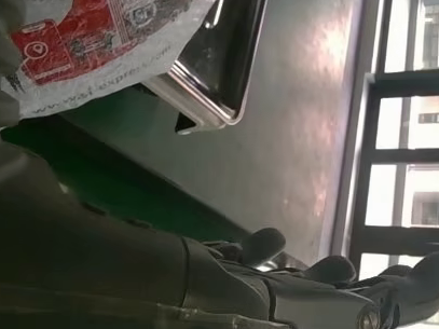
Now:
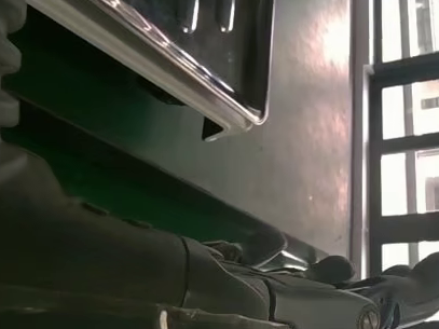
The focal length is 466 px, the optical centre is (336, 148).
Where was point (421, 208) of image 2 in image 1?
[406, 222]
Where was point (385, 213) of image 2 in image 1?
[369, 222]
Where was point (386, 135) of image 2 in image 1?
[379, 145]
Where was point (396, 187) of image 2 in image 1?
[383, 198]
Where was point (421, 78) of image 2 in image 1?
[421, 92]
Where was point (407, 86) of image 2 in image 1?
[406, 99]
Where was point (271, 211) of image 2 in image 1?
[242, 211]
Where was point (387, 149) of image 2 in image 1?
[379, 159]
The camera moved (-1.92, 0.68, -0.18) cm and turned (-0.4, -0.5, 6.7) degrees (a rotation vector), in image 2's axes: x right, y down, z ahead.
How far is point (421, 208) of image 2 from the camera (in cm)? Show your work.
In image 1: (406, 222)
Lens distortion: small
With the camera's turn undone = (406, 222) rotated by (0.4, 0.5, -6.7) degrees = (418, 210)
Parallax in x = 418 - 421 = -3 px, too small to triangulate
Depth by eye: about 277.9 cm
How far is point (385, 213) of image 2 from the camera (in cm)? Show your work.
In image 1: (369, 222)
Lens distortion: small
With the camera's turn undone = (369, 222) rotated by (0.4, 0.5, -6.7) degrees = (381, 214)
Parallax in x = 381 - 385 = -4 px, too small to triangulate
Depth by eye: about 284.5 cm
